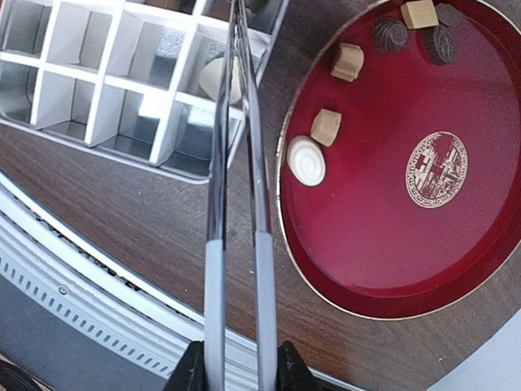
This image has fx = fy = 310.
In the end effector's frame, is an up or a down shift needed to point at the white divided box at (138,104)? To aim directly at the white divided box at (138,104), the end effector must shift, in its own frame, up.
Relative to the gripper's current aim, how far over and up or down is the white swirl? 47 mm to the right and 21 mm up should do it.
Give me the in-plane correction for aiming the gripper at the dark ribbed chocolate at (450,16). Go 163 mm to the right and 142 mm up.
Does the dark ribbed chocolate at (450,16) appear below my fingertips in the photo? No.
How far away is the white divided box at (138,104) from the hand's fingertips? 188 mm away.
